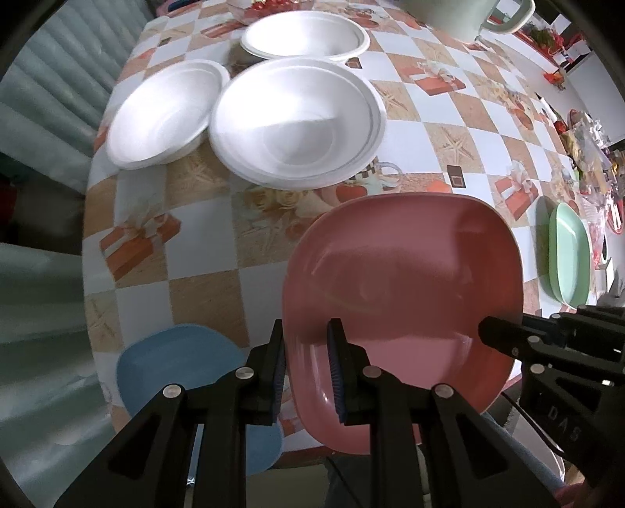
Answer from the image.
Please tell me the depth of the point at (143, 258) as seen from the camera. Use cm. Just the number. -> 23.9
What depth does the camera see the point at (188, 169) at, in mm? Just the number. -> 245
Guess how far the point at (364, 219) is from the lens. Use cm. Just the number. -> 12.6
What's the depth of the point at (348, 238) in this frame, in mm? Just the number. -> 131
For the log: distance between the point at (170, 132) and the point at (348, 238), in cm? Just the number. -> 27.1
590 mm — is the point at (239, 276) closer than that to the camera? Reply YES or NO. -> YES
